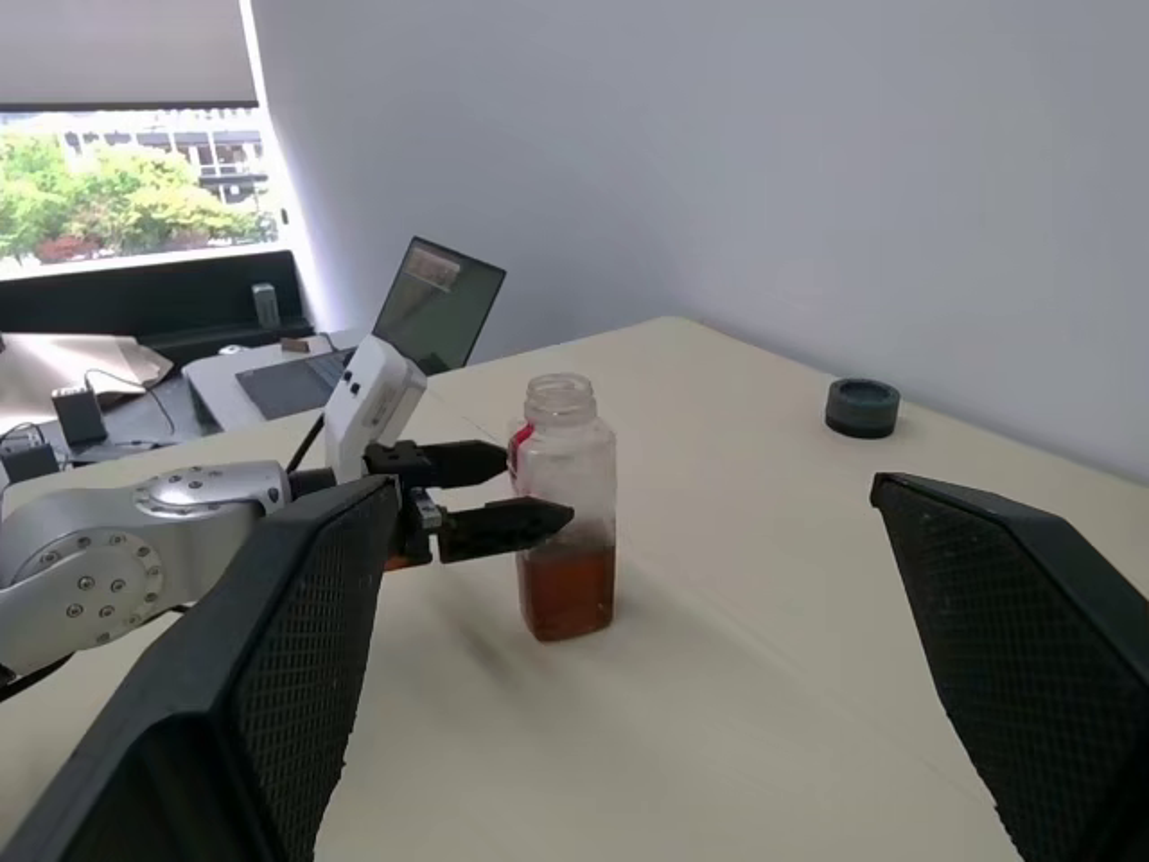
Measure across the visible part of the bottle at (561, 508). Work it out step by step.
Real size ≈ 15.6 cm
Endpoints: (561, 374), (561, 640)
Size in the image = 640 - 374 = 266 px
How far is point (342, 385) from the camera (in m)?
0.319
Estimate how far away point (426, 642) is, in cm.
41.2
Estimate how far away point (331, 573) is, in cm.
7.6
